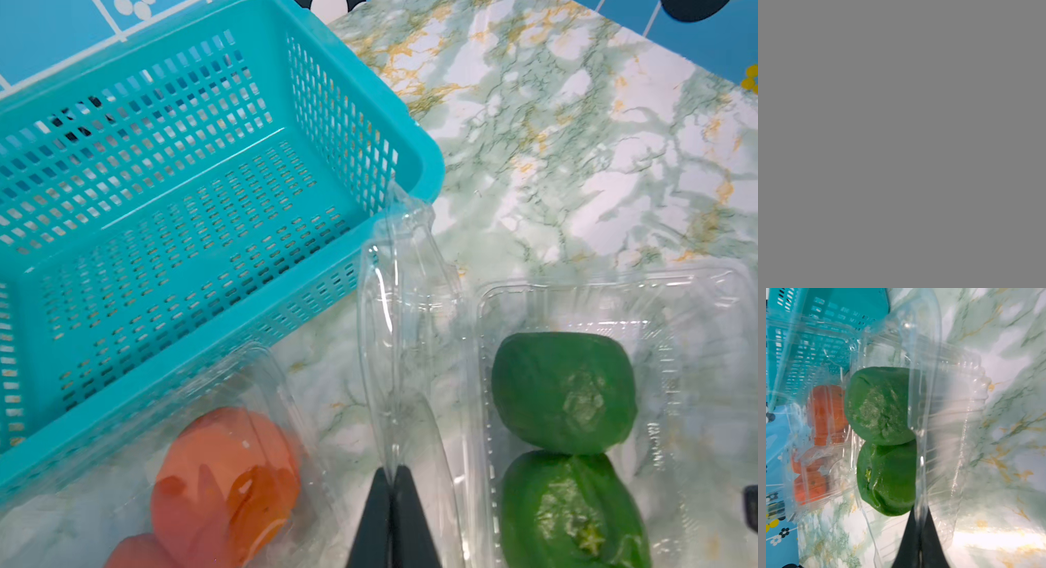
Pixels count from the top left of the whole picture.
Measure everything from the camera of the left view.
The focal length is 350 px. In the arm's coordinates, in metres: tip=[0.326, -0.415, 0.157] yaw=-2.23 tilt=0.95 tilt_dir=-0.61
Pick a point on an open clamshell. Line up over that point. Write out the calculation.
Open clamshell: pixel (730, 322)
Going straight down, the gripper lands at: (401, 484)
Gap right in the picture ≈ 0.237 m
Gap up in the picture ≈ 0.095 m
Picture right, in the arm's axes = (cos(yaw), sin(yaw)) = (cos(-2.23), sin(-2.23)) = (-0.612, -0.790)
Picture up, in the arm's axes = (-sin(yaw), cos(yaw)) = (0.790, -0.612)
Move = gap right · picture right + gap up · picture up = 0.237 · (-0.612, -0.790) + 0.095 · (0.790, -0.612) = (-0.070, -0.245) m
Goal = tip + move = (0.326, -0.415) + (-0.070, -0.245) = (0.256, -0.660) m
Distance to move = √((-0.070)² + (-0.245)²) = 0.255 m
Lined up to begin with (within 0.02 m)? 0.255 ≥ 0.02, so no
